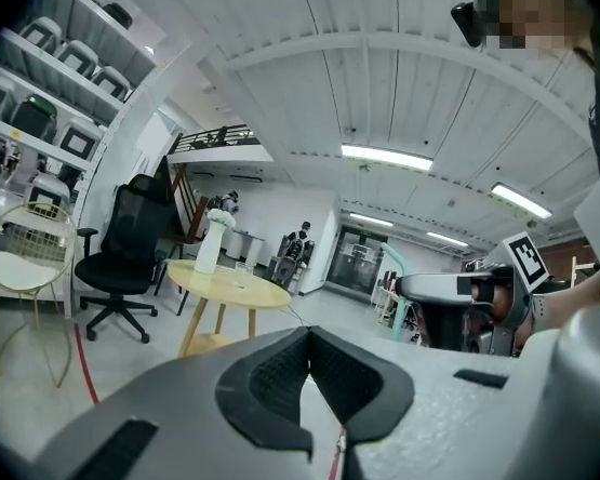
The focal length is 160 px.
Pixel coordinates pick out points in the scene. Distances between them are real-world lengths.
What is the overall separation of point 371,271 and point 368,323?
8.911 feet

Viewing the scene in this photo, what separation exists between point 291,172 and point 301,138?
1132mm

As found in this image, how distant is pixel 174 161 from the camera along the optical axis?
16.661 ft

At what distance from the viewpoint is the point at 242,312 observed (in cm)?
201.0

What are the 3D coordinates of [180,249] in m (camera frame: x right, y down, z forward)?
(-1.432, 0.100, 1.708)

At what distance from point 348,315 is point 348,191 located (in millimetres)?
3078

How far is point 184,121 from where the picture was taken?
550.9cm

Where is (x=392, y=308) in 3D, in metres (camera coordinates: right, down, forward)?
(2.432, 1.796, 3.712)

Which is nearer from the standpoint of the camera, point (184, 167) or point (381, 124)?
point (381, 124)

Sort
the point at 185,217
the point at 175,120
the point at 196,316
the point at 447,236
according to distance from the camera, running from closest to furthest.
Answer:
the point at 196,316
the point at 447,236
the point at 185,217
the point at 175,120

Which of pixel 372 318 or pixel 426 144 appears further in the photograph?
pixel 372 318

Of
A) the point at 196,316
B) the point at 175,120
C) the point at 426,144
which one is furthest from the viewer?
the point at 175,120

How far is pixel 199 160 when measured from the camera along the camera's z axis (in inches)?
174.63

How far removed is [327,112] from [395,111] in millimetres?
923

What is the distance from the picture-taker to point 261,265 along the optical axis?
4.317m

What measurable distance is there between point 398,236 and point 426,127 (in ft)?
15.002

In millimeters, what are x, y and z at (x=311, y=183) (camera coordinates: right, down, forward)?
(317, -1548, 4309)

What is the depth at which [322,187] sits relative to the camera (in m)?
4.321

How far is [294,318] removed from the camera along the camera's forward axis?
2438 millimetres

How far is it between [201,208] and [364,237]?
539.9 cm

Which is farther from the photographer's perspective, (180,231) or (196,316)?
(180,231)

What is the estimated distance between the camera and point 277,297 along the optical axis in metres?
0.725

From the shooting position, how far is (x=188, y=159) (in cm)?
472.0
